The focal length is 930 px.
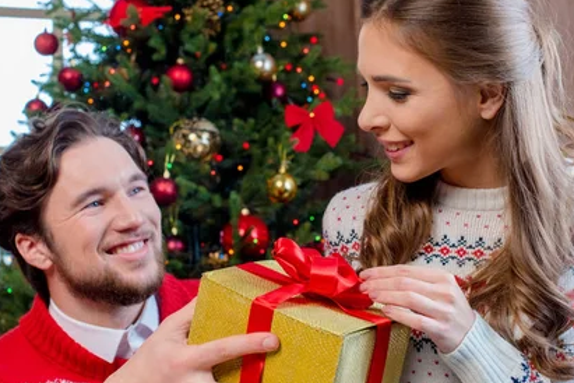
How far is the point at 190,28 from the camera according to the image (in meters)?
2.52

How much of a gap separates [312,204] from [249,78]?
0.42 m

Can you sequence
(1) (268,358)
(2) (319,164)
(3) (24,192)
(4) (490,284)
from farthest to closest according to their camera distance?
(2) (319,164)
(3) (24,192)
(4) (490,284)
(1) (268,358)

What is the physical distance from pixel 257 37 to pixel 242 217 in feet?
1.69

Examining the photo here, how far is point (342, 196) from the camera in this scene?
156 centimetres

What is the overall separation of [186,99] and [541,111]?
1329 mm

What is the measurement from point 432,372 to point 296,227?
1440 millimetres

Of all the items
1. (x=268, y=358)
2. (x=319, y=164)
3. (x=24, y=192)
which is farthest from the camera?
(x=319, y=164)

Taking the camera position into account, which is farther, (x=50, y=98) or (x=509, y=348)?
(x=50, y=98)

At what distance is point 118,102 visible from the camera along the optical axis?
2.62 m

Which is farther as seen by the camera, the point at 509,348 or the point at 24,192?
the point at 24,192

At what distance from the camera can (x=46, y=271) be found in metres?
1.70

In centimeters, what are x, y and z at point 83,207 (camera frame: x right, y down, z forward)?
(-36, 3, 162)

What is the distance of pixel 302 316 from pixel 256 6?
172 centimetres

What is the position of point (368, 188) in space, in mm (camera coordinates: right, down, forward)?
(135, -6, 1545)

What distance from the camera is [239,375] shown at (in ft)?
3.59

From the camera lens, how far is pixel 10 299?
261 centimetres

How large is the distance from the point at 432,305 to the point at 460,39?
15.2 inches

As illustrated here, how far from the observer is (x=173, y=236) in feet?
8.18

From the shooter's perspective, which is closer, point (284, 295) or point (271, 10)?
point (284, 295)

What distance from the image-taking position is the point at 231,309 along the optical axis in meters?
1.09

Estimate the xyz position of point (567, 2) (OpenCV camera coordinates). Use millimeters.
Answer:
(703, -474, 2331)

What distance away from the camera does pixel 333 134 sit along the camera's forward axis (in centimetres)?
250
